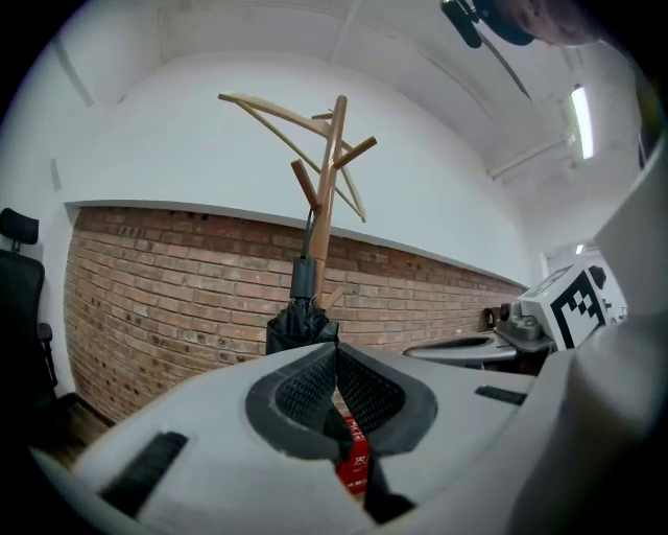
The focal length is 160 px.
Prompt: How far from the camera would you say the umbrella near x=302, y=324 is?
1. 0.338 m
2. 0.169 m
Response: 2. 0.169 m

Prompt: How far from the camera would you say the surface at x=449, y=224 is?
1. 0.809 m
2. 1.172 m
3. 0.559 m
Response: 1. 0.809 m

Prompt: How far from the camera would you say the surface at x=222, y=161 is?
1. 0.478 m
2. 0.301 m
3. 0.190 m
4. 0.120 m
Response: 1. 0.478 m

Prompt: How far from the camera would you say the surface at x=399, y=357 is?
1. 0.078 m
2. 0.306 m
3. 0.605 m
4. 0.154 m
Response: 1. 0.078 m

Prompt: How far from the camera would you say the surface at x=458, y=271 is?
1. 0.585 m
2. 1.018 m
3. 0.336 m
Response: 2. 1.018 m

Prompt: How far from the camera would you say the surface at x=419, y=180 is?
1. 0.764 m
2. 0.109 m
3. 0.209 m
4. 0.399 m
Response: 1. 0.764 m

